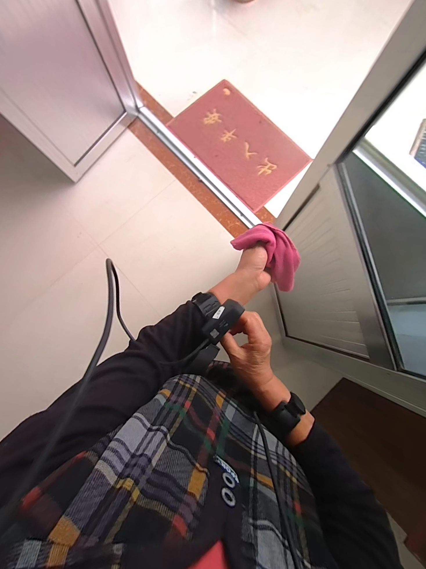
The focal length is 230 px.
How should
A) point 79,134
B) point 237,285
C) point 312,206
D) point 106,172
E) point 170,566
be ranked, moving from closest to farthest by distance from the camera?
point 170,566
point 237,285
point 312,206
point 79,134
point 106,172

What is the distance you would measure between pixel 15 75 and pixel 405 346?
6.153 ft

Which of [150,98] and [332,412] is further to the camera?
[150,98]

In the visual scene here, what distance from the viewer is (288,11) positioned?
1.772 m

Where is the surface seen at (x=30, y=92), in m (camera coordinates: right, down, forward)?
(-0.829, -0.874, 1.034)

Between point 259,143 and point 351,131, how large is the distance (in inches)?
47.05

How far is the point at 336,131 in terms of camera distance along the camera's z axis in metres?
0.509

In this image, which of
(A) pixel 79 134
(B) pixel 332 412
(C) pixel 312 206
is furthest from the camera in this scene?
(A) pixel 79 134

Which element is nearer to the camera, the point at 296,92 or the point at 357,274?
the point at 357,274

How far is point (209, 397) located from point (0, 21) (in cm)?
143.1

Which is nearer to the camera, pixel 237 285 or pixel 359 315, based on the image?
pixel 237 285

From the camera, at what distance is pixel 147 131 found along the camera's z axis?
59.34 inches

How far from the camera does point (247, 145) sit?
1.490 m

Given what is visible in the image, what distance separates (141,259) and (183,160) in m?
0.706

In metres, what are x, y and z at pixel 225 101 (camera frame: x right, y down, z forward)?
(0.087, -1.236, 1.534)

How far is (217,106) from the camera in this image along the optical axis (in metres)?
1.536

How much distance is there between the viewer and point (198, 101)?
5.079 ft

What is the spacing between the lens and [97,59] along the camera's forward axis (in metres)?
1.137

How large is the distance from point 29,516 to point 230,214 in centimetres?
143.8

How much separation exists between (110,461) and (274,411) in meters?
0.241

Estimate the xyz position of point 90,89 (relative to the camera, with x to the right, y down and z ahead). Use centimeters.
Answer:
(-65.0, -103.5, 121.0)

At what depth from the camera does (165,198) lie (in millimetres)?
1415

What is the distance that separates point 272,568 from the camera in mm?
172
